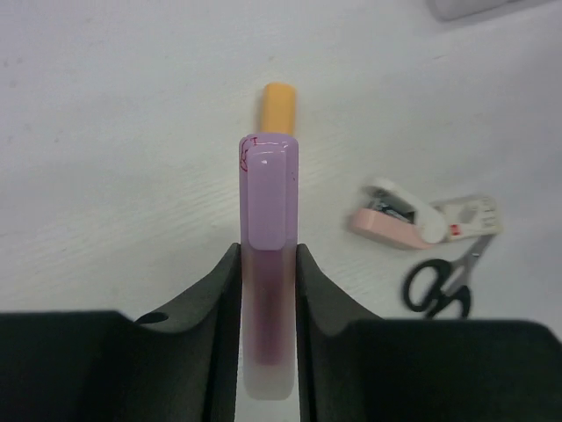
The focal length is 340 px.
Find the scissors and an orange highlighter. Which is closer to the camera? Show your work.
Scissors: pixel (443, 285), depth ≈ 26.8 cm
Orange highlighter: pixel (278, 105), depth ≈ 24.3 cm
Comparison: 24.3 < 26.8
Closer to the camera: orange highlighter
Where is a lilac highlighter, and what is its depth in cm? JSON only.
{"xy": [268, 194], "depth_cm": 13.1}
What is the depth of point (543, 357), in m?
0.033
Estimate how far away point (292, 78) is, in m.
0.269
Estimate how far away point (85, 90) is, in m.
0.227
